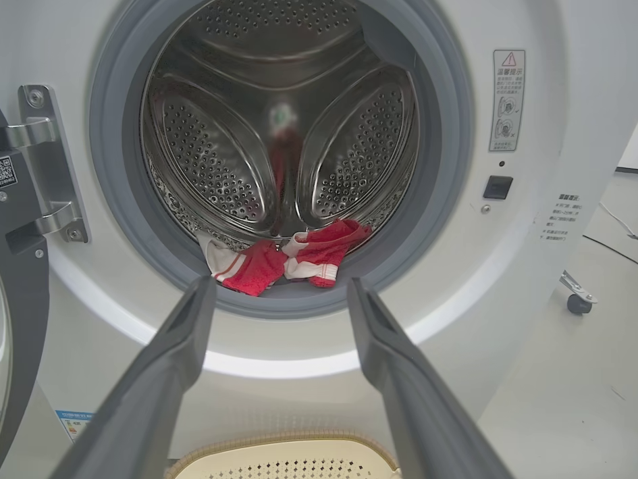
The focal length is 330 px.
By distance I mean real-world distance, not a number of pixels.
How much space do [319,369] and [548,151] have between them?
302 millimetres

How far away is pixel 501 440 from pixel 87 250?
0.75 metres

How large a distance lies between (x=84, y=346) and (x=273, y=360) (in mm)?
211

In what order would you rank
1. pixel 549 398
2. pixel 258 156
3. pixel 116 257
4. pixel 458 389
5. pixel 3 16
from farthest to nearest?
pixel 549 398, pixel 258 156, pixel 458 389, pixel 116 257, pixel 3 16

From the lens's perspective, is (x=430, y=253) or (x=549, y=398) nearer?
(x=430, y=253)

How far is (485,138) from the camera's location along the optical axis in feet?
0.95

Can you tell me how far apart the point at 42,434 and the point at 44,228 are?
0.36 meters

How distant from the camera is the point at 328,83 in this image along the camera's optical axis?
0.55 metres

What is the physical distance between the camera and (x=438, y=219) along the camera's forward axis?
32.0 cm

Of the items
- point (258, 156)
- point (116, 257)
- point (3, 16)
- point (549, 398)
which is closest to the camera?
point (3, 16)

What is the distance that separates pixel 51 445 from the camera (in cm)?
40.1

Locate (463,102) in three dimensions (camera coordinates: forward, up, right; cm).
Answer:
(27.4, 10.8, 11.4)

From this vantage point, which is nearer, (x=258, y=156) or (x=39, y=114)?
(x=39, y=114)

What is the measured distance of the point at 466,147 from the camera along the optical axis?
292 mm

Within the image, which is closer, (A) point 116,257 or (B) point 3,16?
(B) point 3,16

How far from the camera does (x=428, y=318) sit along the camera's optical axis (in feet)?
1.19

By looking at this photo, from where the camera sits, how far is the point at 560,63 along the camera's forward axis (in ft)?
0.82

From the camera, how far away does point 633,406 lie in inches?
31.78

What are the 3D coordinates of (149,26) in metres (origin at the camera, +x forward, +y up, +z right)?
(0.232, 0.155, -0.123)

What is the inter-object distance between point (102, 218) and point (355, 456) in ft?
1.31

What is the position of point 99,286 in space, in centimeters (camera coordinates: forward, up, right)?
(31.4, -4.8, -22.3)

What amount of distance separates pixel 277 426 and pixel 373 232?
0.28 metres

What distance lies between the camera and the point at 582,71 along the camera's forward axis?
0.829ft
